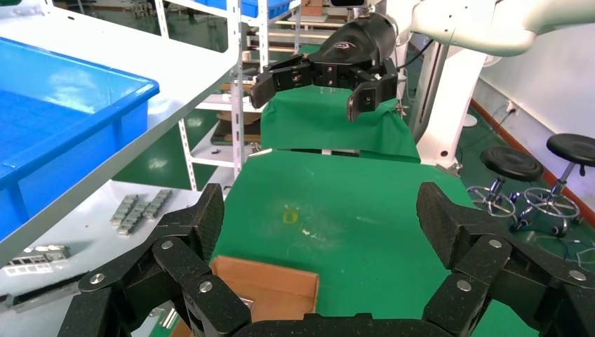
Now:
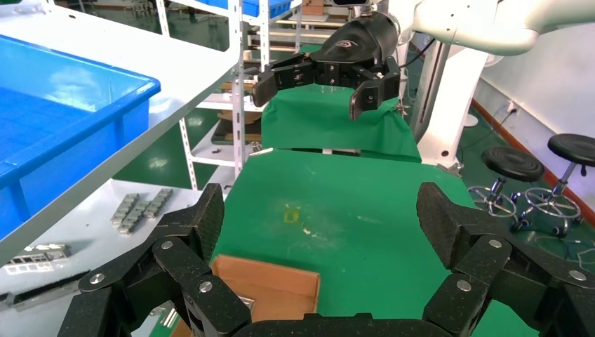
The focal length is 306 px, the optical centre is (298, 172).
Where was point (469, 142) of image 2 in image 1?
[468, 142]
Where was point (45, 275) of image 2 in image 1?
[44, 276]
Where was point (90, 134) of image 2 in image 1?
[89, 136]
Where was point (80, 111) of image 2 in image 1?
[79, 112]
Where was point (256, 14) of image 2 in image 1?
[255, 15]
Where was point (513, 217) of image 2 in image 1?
[513, 217]
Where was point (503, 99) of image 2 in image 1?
[502, 99]
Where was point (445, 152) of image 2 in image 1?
[445, 152]
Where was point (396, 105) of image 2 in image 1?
[395, 106]
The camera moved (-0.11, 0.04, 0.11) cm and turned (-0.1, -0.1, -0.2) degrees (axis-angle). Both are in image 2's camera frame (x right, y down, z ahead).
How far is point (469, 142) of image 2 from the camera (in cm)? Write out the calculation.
Match in image 1: (468, 142)
Lens distortion: small
Without the rotation = (468, 142) rotated by (0.1, 0.1, 0.2) degrees = (469, 142)
Shift in x = 469 - 469 = 0 px, too small to triangulate
Depth by eye ≈ 288.0 cm
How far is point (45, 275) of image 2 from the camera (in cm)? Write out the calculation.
Match in image 1: (44, 276)
Lens distortion: small
Without the rotation = (44, 276) rotated by (0.1, 0.1, 0.2) degrees = (45, 274)
Shift in y = 274 - 275 = -1 px, too small to triangulate
Depth by eye ≈ 65.8 cm
